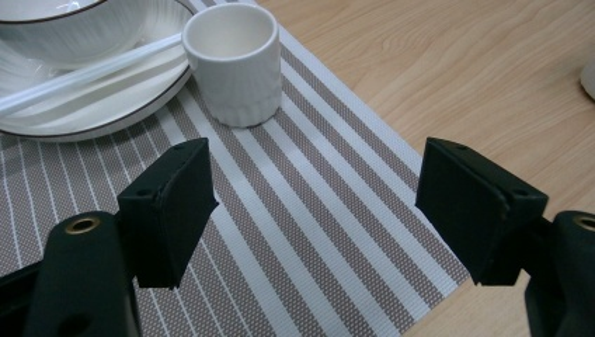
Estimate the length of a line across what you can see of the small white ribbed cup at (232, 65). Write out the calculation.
Actual size ≈ 5.9 cm
Opposite edges: (190, 65), (279, 65)
Size in pixels = 279 - 190 = 89 px
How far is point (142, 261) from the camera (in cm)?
7.6
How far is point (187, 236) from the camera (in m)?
0.09
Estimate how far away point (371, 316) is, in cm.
17.1
